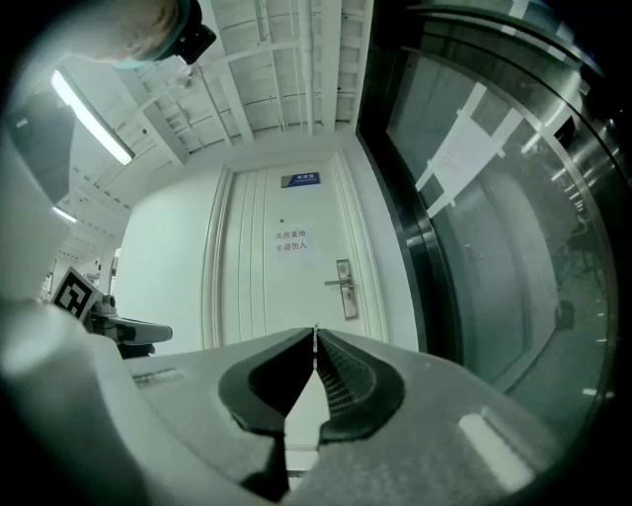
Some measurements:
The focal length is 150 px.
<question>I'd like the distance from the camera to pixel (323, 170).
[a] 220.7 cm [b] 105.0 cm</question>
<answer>b</answer>
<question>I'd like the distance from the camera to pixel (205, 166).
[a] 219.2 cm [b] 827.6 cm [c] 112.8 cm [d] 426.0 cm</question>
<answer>c</answer>
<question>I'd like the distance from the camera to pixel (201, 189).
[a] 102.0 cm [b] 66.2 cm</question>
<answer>a</answer>
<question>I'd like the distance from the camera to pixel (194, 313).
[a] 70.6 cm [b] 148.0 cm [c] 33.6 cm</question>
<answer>a</answer>
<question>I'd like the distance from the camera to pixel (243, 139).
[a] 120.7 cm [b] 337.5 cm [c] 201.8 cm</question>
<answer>a</answer>
